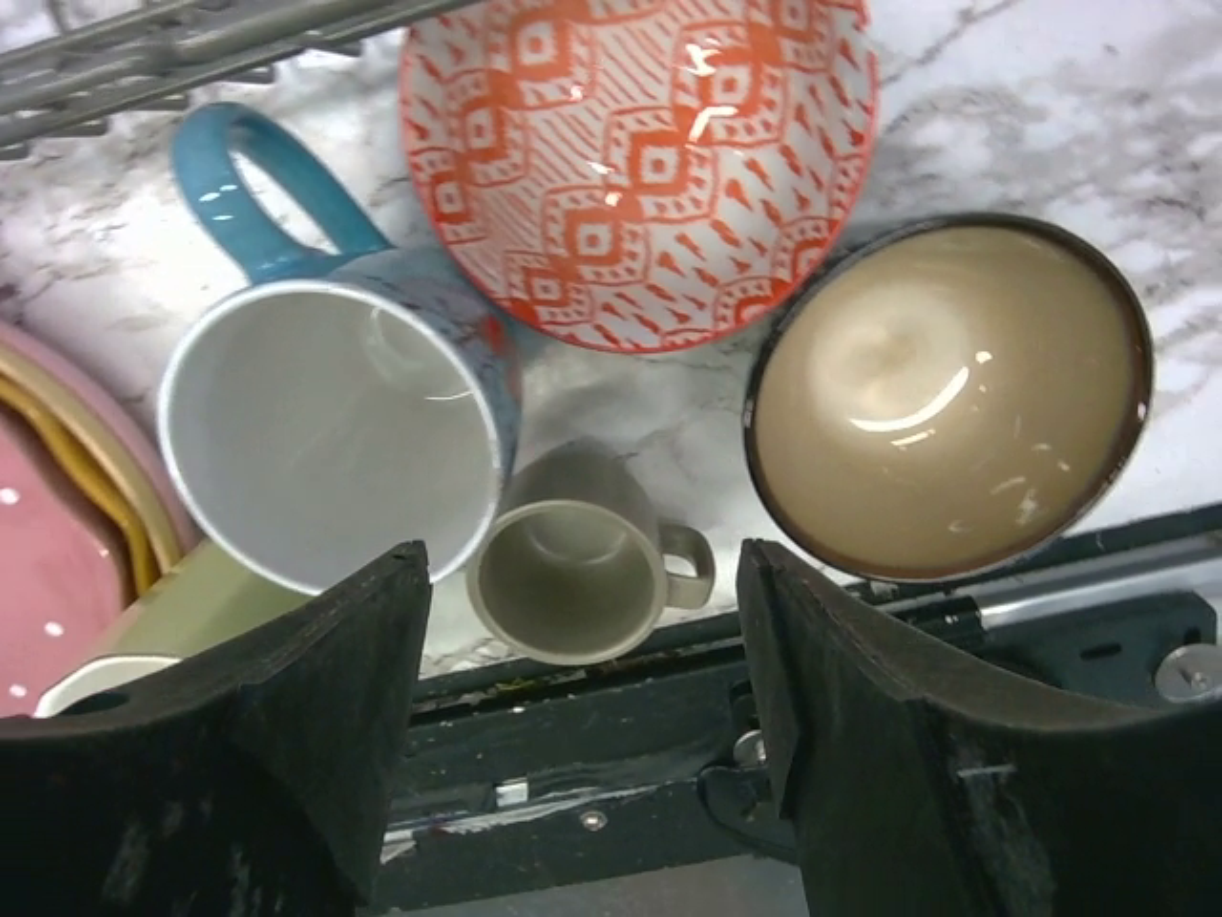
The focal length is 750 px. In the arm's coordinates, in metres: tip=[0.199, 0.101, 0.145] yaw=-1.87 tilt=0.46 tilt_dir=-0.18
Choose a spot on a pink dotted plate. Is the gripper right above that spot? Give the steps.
Pink dotted plate: at (638, 170)
Going straight down, the gripper lands at: (624, 369)
Error right in the image ≈ 0.006 m
Error up in the image ≈ 0.068 m
Image right, in the arm's axes = (cos(yaw), sin(yaw)) = (cos(-1.87), sin(-1.87)) = (-0.295, -0.956)
Image up, in the arm's axes = (-sin(yaw), cos(yaw)) = (0.956, -0.295)
Move = error right × image right + error up × image up = 0.006 × (-0.295, -0.956) + 0.068 × (0.956, -0.295) = (0.063, -0.026) m
New position = tip + move = (0.199, 0.101) + (0.063, -0.026) = (0.262, 0.075) m
Distance to move = √(0.063² + (-0.026)²) = 0.068 m
Lined up (within 0.02 m)? 0.068 ≥ 0.02, so no
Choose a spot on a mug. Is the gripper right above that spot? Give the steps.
Mug: at (340, 400)
Going straight down, the gripper lands at: (624, 369)
Error right in the image ≈ -0.083 m
Error up in the image ≈ 0.006 m (measured parallel to the ground, though from here the point appears below the landing spot)
Image right, in the arm's axes = (cos(yaw), sin(yaw)) = (cos(-1.87), sin(-1.87)) = (-0.295, -0.956)
Image up, in the arm's axes = (-sin(yaw), cos(yaw)) = (0.956, -0.295)
Move = error right × image right + error up × image up = -0.083 × (-0.295, -0.956) + 0.006 × (0.956, -0.295) = (0.030, 0.078) m
New position = tip + move = (0.199, 0.101) + (0.030, 0.078) = (0.229, 0.179) m
Distance to move = √(0.030² + 0.078²) = 0.084 m
Lined up (within 0.02 m)? 0.084 ≥ 0.02, so no
